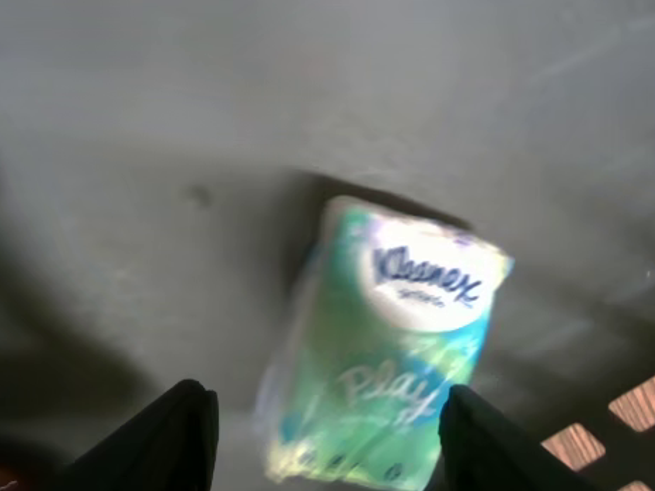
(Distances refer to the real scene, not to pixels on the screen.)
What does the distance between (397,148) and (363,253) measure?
1.55 inches

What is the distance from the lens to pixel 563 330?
0.515 feet

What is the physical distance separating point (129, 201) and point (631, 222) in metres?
0.159

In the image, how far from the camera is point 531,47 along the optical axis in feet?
0.446

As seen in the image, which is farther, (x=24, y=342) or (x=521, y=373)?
(x=521, y=373)

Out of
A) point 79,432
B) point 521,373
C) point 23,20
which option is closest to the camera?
point 23,20

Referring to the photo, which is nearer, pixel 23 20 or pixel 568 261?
pixel 23 20

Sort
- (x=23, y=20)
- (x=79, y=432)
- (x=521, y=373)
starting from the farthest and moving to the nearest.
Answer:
(x=521, y=373)
(x=79, y=432)
(x=23, y=20)

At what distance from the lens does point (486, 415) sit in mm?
78

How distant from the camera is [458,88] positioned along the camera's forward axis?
13.6 cm

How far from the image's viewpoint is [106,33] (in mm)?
118

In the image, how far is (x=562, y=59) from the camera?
0.138 m

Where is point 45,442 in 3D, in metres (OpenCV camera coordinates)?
(-0.083, 0.058, 0.133)

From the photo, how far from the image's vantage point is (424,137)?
137 millimetres

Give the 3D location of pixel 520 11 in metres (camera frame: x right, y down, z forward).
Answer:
(0.056, -0.069, 0.133)

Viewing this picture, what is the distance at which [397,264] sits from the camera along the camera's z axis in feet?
0.380

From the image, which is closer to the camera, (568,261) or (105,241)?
(105,241)

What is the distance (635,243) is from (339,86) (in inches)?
4.43

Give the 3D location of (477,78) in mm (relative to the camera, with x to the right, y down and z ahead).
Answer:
(45, -50, 136)

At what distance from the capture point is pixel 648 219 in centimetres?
15.3

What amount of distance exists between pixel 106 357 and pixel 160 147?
0.064 meters

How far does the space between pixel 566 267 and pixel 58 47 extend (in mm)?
164

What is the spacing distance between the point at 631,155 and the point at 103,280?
168 millimetres
